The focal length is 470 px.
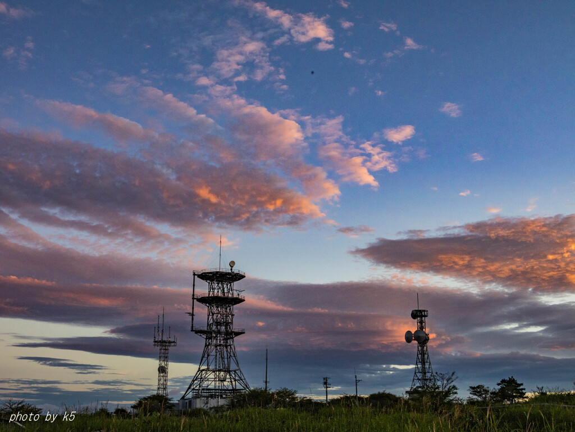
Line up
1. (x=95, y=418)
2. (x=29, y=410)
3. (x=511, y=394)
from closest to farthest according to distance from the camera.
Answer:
(x=95, y=418)
(x=29, y=410)
(x=511, y=394)

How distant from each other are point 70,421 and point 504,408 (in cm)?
1668

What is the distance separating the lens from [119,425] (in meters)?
14.4

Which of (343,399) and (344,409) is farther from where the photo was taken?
(343,399)

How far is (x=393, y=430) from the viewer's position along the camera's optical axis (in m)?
12.9

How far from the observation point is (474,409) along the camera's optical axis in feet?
52.6

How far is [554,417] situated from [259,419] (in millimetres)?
10324

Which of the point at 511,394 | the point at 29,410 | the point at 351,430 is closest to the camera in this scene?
the point at 351,430

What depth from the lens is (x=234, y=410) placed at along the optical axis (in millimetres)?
19016

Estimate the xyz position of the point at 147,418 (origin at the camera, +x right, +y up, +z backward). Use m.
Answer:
(-4.73, -6.84, -15.97)

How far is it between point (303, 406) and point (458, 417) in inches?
298

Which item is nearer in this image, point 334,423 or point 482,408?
point 334,423

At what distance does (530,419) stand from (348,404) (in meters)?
7.93

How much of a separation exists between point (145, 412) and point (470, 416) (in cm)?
1335

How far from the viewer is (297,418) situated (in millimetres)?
15844

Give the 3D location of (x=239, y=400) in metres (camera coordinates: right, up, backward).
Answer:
(-3.90, -15.00, -38.31)

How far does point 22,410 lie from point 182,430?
10068 millimetres

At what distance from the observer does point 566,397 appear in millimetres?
23938

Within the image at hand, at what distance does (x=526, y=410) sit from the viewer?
17516mm

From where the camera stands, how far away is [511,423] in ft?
53.9

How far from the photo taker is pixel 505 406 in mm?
19828

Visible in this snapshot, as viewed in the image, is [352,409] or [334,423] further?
[352,409]

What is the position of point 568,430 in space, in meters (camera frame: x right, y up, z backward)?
(8.96, -6.81, -15.02)
